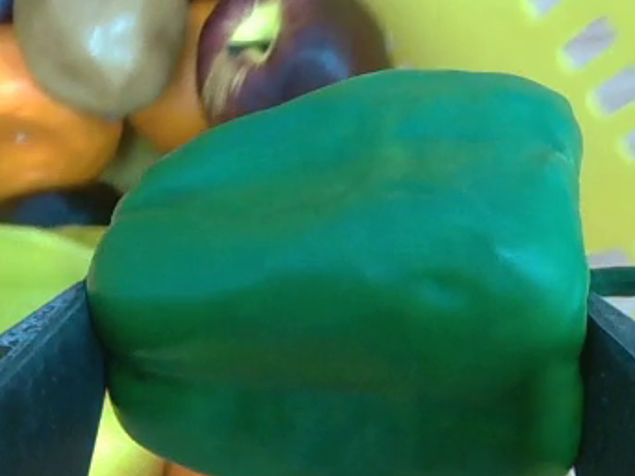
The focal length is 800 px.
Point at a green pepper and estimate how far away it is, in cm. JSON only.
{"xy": [341, 273], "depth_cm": 11.7}
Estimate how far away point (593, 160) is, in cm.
23.8
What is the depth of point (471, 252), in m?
0.114
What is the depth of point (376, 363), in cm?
11.9
